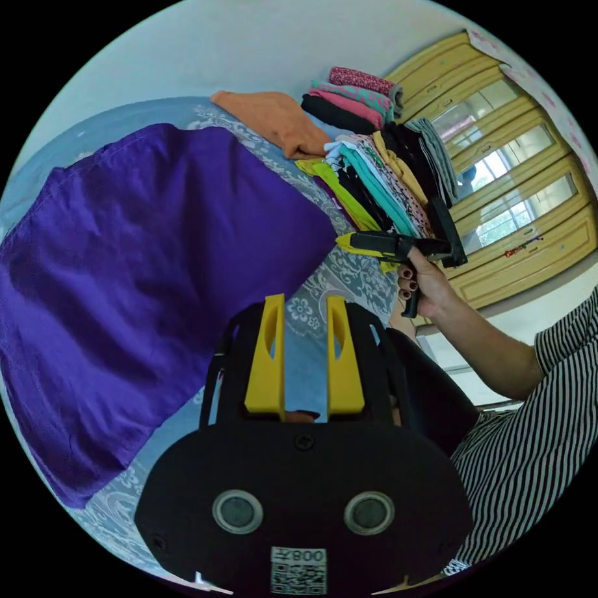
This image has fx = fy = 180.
less depth (pixel (203, 331) vs pixel (414, 437)) - pixel (414, 437)
farther from lens, pixel (292, 358) or pixel (322, 314) - pixel (322, 314)
distance camera to pixel (291, 434) - 4.8 cm
camera-nearest of pixel (142, 247) and pixel (328, 170) - pixel (142, 247)
estimated 3D distance, pixel (291, 434) to pixel (322, 314) - 30.4 cm
est. distance pixel (203, 331) to pixel (414, 437) - 24.1 cm
est. distance pixel (292, 358) to pixel (142, 247) - 28.4 cm
